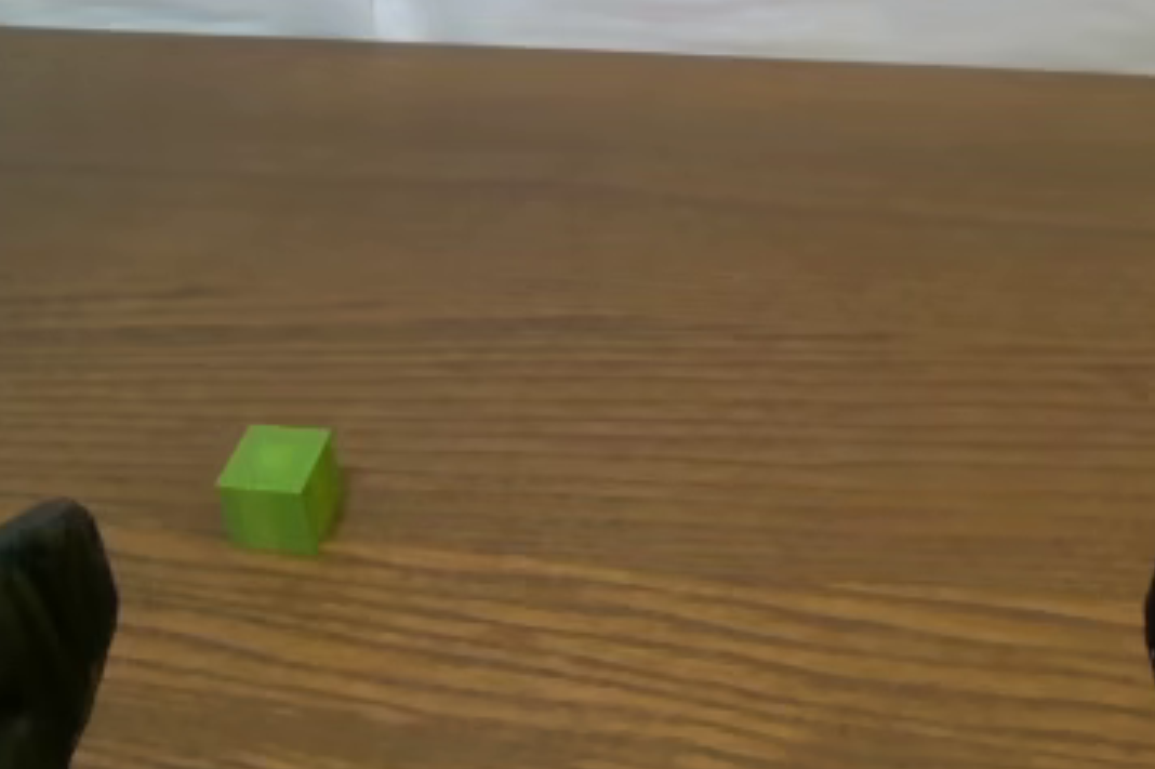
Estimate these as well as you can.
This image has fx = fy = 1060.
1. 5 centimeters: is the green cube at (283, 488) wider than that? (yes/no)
no
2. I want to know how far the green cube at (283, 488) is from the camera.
0.305 meters
